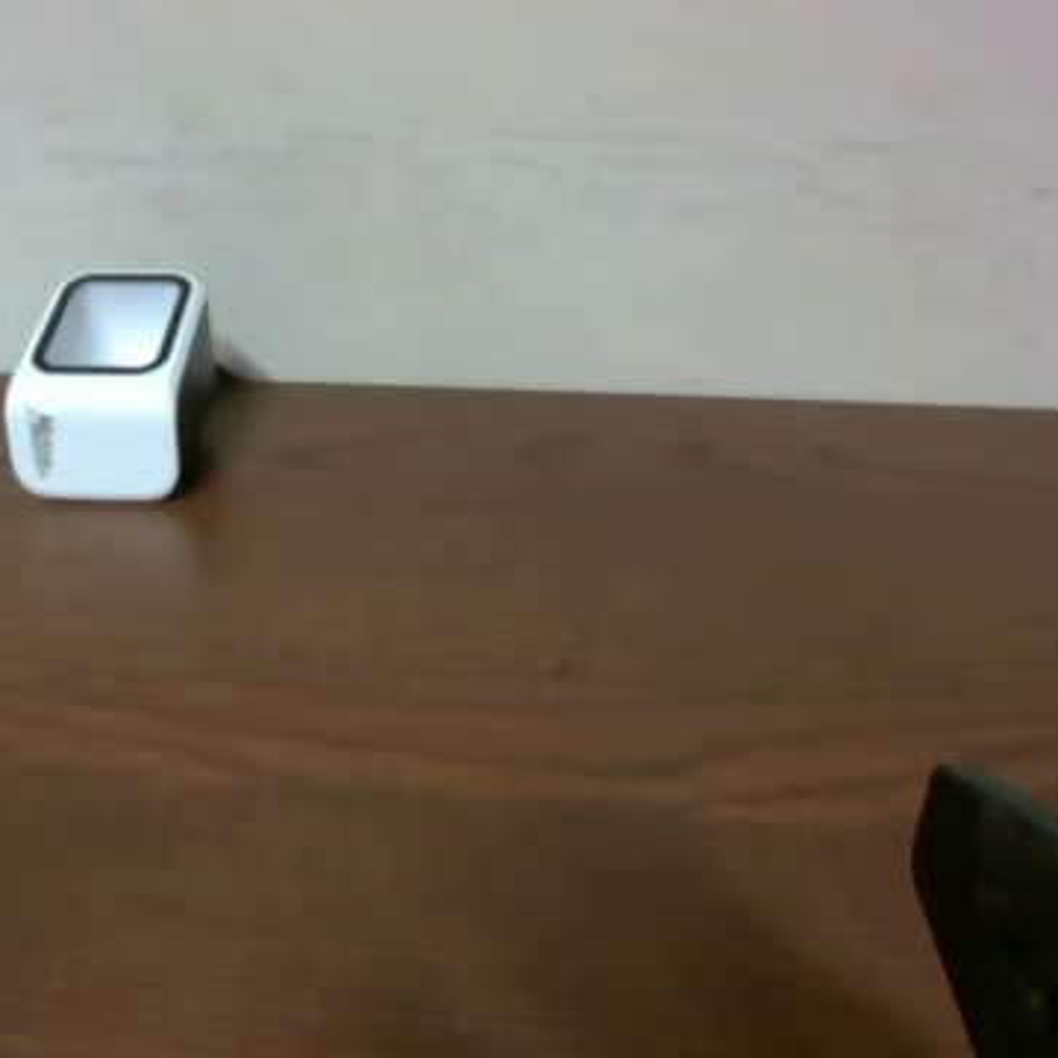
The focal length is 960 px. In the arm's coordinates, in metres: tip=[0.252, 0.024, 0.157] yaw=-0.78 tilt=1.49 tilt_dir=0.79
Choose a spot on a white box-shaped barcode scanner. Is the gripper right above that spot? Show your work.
White box-shaped barcode scanner: pixel (116, 377)
Spot straight below the gripper: below the image
Gap right in the image: about -0.147 m
Gap up in the image: about 0.373 m
Image right, in the arm's axes = (cos(yaw), sin(yaw)) = (cos(-0.78), sin(-0.78)) = (0.711, -0.703)
Image up, in the arm's axes = (-sin(yaw), cos(yaw)) = (0.703, 0.711)
Move = gap right * image right + gap up * image up = -0.147 * (0.711, -0.703) + 0.373 * (0.703, 0.711) = (0.158, 0.369) m
Target = tip + move = (0.252, 0.024) + (0.158, 0.369) = (0.410, 0.393) m
Distance to move = sqrt(0.158^2 + 0.369^2) = 0.401 m
Lined up (within 0.02 m)? 0.401 >= 0.02, so no
